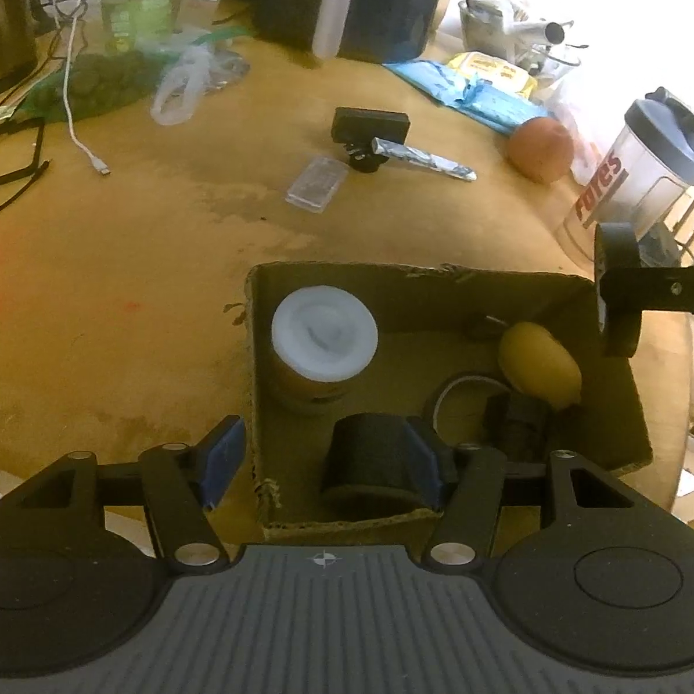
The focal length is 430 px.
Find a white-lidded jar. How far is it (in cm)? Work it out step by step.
Location: (322, 334)
Edge pixels: (321, 285), (328, 402)
Span in pixels = sqrt((328 - 321)^2 + (402 - 285)^2) = 117 px
True span ≈ 6.3 cm
Depth = focal length * true span / span in pixels = 430 * 6.3 / 117 = 23.2 cm
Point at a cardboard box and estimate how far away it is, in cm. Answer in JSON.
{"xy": [422, 310], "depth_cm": 27.8}
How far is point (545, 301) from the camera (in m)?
0.283
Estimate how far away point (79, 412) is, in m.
0.238
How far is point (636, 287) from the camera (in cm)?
15.5
